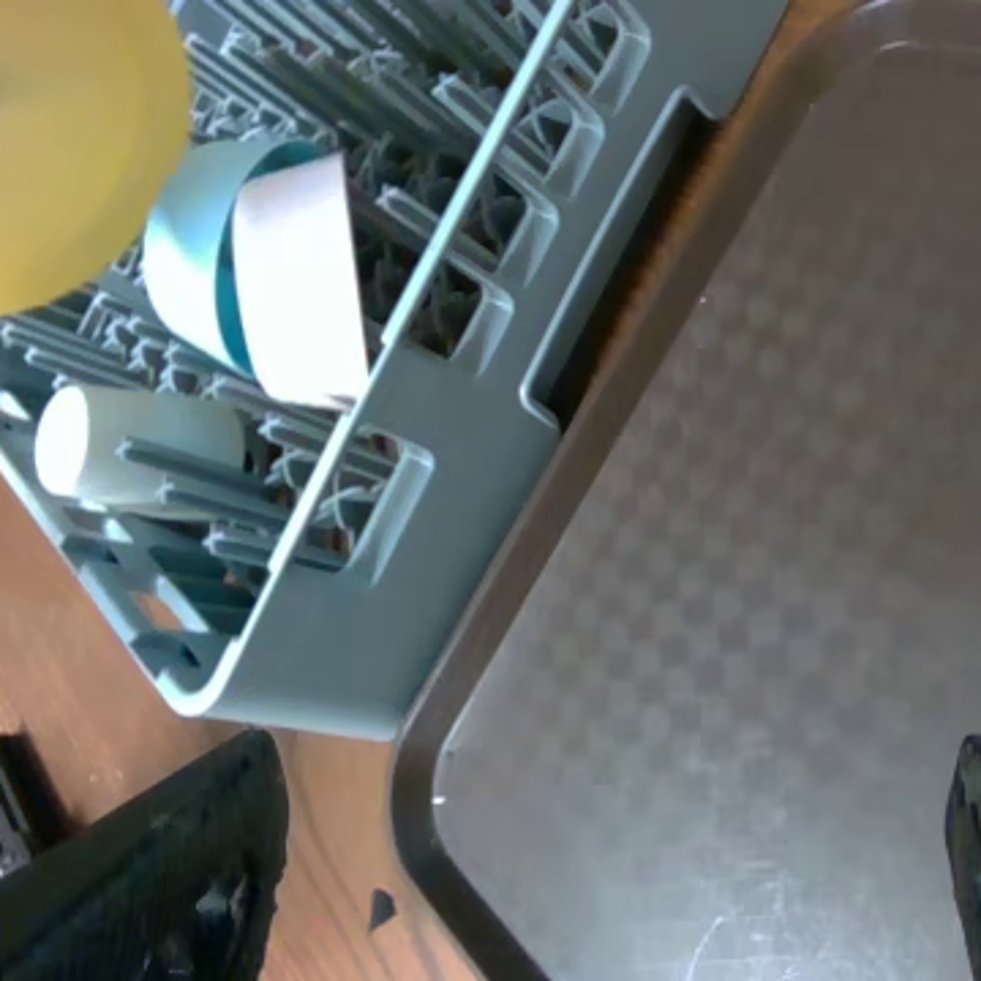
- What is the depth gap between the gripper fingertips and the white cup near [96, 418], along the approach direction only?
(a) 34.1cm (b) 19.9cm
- (a) 34.1cm
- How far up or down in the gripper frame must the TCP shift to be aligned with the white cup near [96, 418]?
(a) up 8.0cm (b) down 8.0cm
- (b) down 8.0cm
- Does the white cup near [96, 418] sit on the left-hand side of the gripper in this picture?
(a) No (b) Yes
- (b) Yes
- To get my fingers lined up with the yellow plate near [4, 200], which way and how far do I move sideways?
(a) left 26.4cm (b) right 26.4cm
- (a) left 26.4cm
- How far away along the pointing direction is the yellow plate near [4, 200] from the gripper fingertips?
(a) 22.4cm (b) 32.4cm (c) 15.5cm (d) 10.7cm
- (b) 32.4cm
